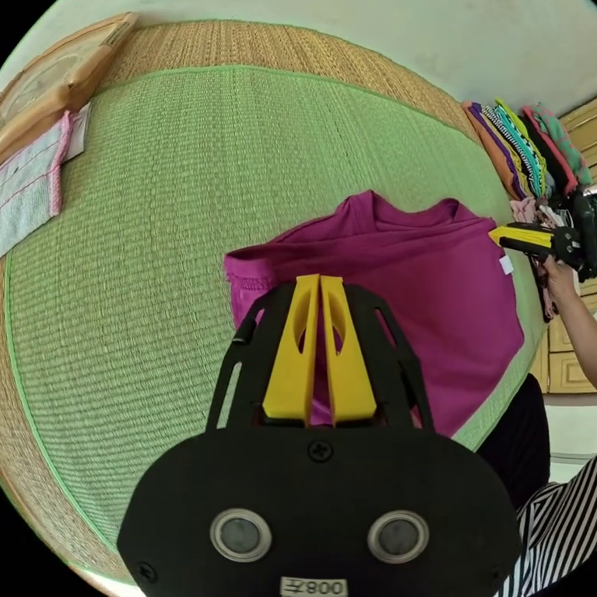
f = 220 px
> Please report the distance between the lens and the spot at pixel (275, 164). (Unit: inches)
Around 8.1 in
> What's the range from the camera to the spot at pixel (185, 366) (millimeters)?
Around 161 mm
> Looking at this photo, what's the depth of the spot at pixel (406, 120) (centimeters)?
Around 30.3 cm
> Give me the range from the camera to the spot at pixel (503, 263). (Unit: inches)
Around 12.2 in
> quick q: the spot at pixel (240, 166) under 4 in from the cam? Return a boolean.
False
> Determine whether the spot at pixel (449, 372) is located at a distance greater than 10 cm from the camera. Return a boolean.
True
